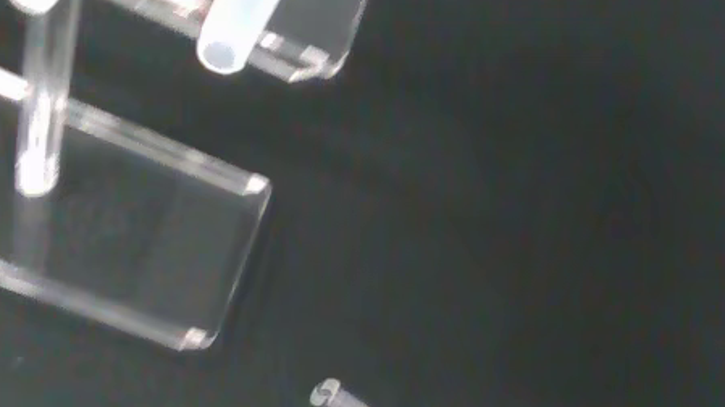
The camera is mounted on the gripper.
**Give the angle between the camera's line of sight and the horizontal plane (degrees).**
around 52 degrees

